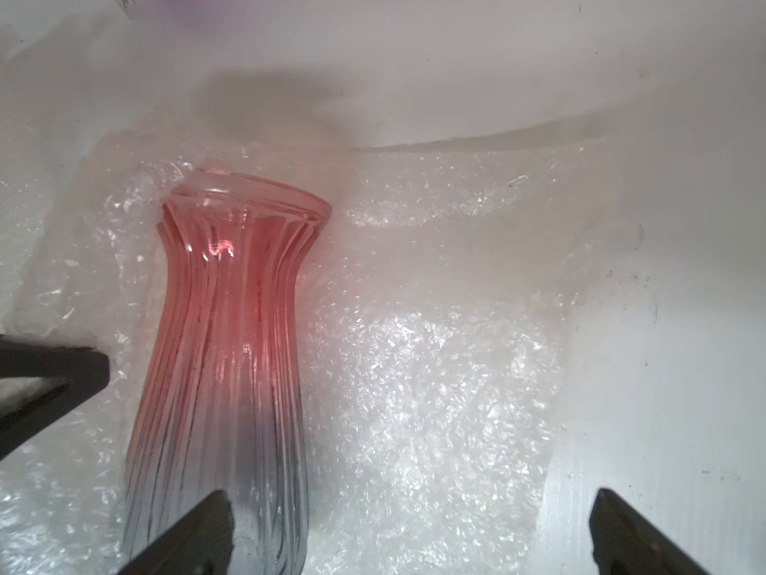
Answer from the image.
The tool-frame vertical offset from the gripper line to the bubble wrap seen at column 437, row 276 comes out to 0.4 inches up.
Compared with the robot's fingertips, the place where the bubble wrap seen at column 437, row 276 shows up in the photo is higher.
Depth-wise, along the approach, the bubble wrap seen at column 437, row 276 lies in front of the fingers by 5.4 inches.
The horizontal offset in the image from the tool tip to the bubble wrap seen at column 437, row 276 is 0.8 inches right.
